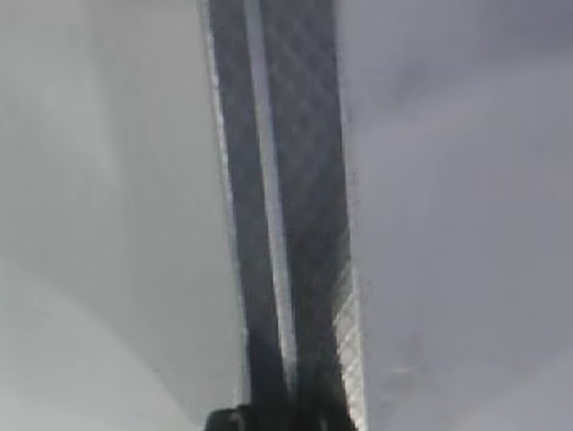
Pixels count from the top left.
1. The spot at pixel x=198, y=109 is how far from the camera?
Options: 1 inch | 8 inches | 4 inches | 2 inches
4 inches
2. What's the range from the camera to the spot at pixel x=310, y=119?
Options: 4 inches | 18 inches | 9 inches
4 inches
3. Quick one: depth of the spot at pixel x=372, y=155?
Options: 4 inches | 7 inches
4 inches
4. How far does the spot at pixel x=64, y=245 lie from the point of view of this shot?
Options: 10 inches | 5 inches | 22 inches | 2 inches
5 inches
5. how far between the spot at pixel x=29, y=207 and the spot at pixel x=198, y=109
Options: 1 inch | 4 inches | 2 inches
1 inch
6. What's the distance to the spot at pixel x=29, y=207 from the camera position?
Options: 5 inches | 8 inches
5 inches
